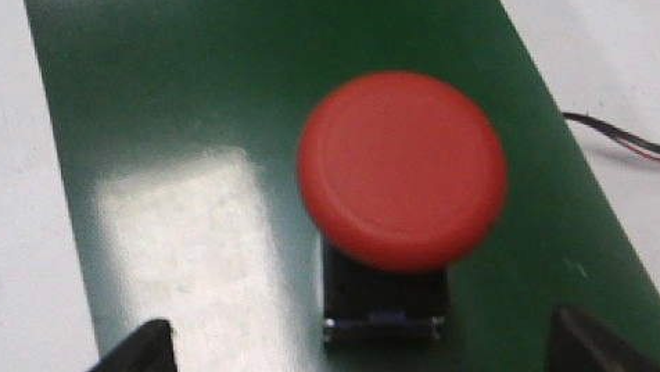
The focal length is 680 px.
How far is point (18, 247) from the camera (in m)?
0.258
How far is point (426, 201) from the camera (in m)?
0.118
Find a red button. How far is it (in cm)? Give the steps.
Location: (400, 158)
Edges: (298, 172), (505, 172)
Apparent size = 505 - 298 = 207 px
Actual size ≈ 3.7 cm
Depth = focal length * actual size / apparent size = 680 * 3.7 / 207 = 12.2 cm
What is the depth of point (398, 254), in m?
0.115
